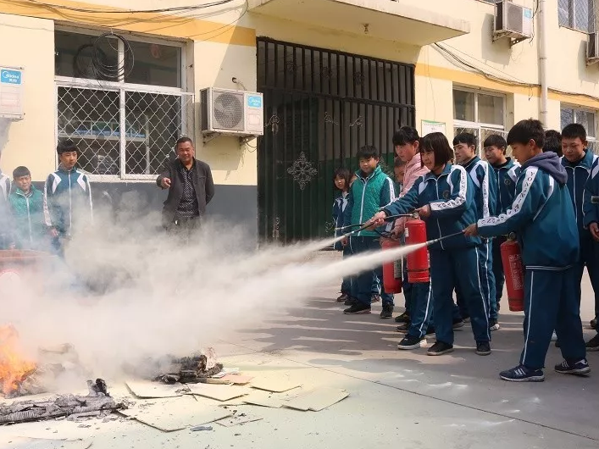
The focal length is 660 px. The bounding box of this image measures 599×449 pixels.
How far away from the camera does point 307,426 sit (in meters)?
3.79

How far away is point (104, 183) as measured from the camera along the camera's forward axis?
8540 mm

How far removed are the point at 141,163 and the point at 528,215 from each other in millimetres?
5812

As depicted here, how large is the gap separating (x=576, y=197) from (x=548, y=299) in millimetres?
1897

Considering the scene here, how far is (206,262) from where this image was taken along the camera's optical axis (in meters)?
8.00

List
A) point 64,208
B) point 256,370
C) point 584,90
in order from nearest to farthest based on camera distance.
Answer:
point 256,370
point 64,208
point 584,90

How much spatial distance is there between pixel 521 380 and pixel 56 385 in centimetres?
329

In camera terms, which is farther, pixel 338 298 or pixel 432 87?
pixel 432 87

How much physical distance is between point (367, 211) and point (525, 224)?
2780mm

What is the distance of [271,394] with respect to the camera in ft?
14.6

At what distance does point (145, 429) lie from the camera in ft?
12.2

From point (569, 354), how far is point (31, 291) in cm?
446

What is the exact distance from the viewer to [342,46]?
11109mm

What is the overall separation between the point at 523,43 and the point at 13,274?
1188cm

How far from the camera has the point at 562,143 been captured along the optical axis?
640 cm

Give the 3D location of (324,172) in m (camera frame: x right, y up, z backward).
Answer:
(0.43, 0.88, -11.21)

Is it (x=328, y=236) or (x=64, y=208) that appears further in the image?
(x=328, y=236)

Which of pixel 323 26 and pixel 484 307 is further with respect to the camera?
pixel 323 26

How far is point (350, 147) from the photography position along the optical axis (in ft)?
37.7

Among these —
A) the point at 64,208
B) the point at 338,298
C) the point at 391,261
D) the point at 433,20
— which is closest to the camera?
the point at 391,261

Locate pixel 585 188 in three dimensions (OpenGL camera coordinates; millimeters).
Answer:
(2620, 331, -6113)

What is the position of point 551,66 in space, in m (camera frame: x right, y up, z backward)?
(5.59, 3.50, -14.73)

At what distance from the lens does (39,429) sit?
3740mm
